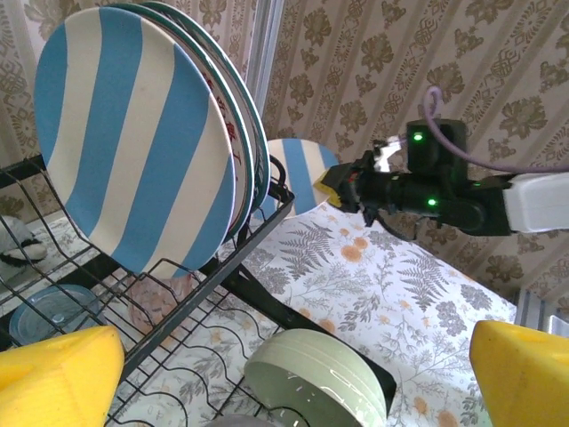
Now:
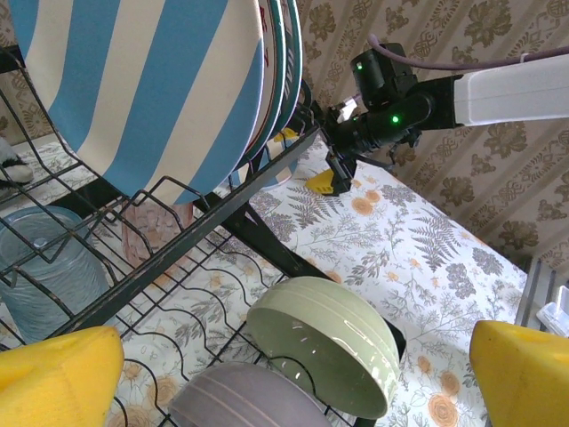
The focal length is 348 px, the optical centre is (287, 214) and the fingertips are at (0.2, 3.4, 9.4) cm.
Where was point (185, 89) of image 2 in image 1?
[176, 187]
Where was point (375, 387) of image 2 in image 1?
out of view
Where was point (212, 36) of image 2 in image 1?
[195, 148]
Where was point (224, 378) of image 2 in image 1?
out of view
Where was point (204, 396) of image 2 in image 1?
out of view
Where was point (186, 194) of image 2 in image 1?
[181, 270]
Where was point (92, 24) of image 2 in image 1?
[101, 141]
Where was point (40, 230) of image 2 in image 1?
[57, 306]
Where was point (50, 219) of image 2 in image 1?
[65, 296]
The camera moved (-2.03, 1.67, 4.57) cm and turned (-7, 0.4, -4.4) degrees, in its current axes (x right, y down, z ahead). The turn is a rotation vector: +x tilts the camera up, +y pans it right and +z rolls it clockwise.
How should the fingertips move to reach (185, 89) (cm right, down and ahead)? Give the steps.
Same point in image 1: (176, 187)
Lens distortion: small
Without the rotation = (176, 187) rotated by (7, -0.4, 4.4) degrees = (175, 135)
Disparity in y = 135 - 89 = 46 px
Pixels from centre = 135 - 214 = -79 px
Depth = (focal length · move down - pixels from centre · move ahead) / disparity = (348 · 1.67 - (-79) · 4.57) / 46 = (581.16 - (-361.03)) / 46 = 942.19 / 46 = 20.5 cm
Right of the camera = (x - centre x) · depth / focal length = (185 - 287) · 20.5 / 348 = -6.0 cm
Down from the camera = (y - centre y) · depth / focal length = (89 - 214) · 20.5 / 348 = -7.4 cm
Offset = (right, down, depth) - fingertips = (-6.0, -7.4, 20.5) - (0.2, 3.4, 9.4) = (-6.2, -10.8, 11.1) cm
If I closed now, would that point be between the fingertips? no
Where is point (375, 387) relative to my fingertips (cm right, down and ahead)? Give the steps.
Same point in image 1: out of view, so can't triangulate
Depth by eye ≈ 30.4 cm
Right of the camera ≈ 7.8 cm
Down from the camera ≈ 15.3 cm
Offset = (right, down, depth) - fingertips = (7.8, 15.3, 30.4) - (0.2, 3.4, 9.4) = (7.6, 11.9, 21.0) cm
If I closed now, would that point be between the fingertips? no
